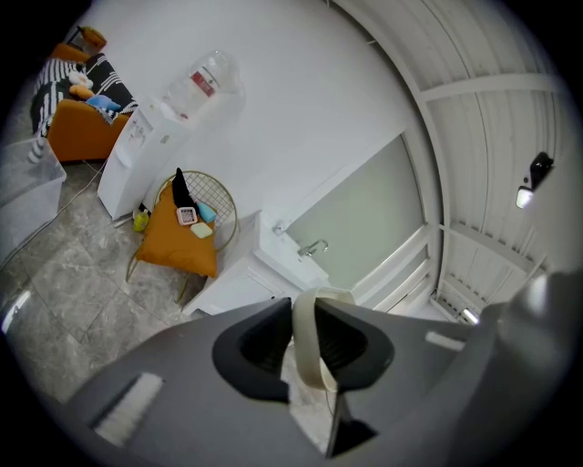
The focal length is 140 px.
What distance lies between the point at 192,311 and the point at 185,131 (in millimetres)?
1206

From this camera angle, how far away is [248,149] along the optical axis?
82.7 cm

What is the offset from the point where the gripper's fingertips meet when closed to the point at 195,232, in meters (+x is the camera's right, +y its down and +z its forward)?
(-0.492, -0.054, 0.481)

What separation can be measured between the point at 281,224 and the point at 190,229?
1.990ft

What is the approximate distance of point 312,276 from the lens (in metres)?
1.237

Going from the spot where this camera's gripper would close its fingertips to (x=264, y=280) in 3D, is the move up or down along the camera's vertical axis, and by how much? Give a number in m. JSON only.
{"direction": "down", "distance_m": 0.204}

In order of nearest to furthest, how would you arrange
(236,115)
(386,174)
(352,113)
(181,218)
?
(181,218) → (236,115) → (352,113) → (386,174)

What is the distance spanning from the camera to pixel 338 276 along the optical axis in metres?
1.719

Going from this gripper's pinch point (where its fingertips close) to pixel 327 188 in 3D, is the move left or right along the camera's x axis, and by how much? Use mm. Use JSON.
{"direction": "right", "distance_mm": 263}

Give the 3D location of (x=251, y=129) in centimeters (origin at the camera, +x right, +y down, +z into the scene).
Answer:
(-28.3, -69.2, 78.0)

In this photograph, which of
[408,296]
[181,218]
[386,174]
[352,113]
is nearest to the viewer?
[181,218]

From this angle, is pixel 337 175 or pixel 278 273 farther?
pixel 337 175

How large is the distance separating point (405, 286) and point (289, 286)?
116.36 inches

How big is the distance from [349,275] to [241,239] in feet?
5.015

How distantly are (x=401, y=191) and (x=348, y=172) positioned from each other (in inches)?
37.23

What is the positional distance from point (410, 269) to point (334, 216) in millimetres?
2212

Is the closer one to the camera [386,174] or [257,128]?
[257,128]

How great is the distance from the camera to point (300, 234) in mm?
1338

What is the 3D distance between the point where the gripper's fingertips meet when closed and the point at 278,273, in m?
0.606

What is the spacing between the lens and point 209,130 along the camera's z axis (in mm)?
714

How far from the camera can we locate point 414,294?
2483 millimetres

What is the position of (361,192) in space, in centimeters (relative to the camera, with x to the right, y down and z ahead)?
(69.1, -40.4, 129.8)

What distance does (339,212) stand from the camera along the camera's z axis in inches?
52.55

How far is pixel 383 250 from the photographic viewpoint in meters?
1.738

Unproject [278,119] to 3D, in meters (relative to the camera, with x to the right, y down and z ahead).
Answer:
(-0.107, -0.773, 0.786)

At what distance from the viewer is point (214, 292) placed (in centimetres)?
66.7

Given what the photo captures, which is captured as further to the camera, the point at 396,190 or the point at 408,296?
the point at 408,296
